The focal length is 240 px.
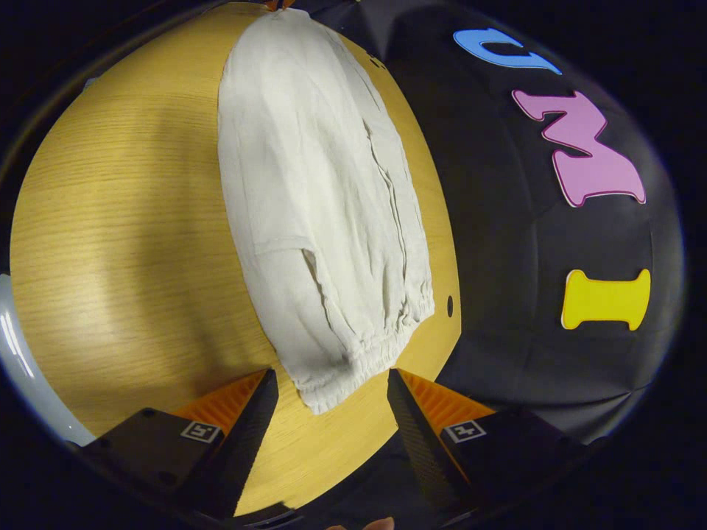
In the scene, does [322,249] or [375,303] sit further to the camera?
[375,303]

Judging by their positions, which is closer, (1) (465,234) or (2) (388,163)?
(2) (388,163)

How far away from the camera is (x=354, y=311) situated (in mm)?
193

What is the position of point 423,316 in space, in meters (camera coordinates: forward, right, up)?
(0.336, 0.106, -0.087)

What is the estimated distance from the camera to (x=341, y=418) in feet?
0.608

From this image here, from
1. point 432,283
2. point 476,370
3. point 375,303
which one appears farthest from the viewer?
point 476,370

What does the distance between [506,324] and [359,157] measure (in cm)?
64.3

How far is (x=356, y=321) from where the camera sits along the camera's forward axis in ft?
0.640

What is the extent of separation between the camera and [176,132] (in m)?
0.090

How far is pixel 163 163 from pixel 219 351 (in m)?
0.127

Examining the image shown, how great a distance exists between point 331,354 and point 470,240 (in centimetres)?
58.8

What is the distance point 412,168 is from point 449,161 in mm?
267

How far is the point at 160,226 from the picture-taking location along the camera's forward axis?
0.089 metres

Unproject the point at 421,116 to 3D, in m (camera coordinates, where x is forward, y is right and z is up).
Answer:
(0.588, 0.229, 0.532)

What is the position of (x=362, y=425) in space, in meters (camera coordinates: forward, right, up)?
(0.211, 0.016, -0.206)

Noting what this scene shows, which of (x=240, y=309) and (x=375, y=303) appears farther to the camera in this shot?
(x=375, y=303)

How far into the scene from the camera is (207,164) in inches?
4.37

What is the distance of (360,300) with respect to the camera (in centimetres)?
20.2

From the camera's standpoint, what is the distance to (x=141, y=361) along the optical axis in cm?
7.0

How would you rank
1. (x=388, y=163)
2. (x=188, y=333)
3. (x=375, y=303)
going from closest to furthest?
(x=188, y=333)
(x=375, y=303)
(x=388, y=163)

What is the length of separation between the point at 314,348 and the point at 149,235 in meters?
0.133

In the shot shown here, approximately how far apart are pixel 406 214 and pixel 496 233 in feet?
1.214

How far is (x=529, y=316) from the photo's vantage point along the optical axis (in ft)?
1.673
